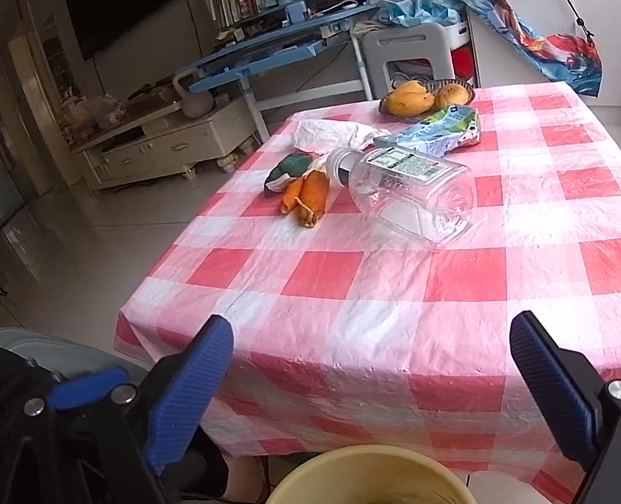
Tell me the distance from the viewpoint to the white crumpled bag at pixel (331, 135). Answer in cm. Approximately 46.9 cm.
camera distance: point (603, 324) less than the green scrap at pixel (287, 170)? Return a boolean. True
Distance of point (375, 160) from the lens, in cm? Approximately 28.4 cm.
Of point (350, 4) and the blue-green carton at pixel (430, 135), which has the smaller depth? The blue-green carton at pixel (430, 135).
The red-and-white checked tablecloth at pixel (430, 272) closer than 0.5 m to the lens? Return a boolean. True
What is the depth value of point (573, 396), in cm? Approximately 6.3 cm.
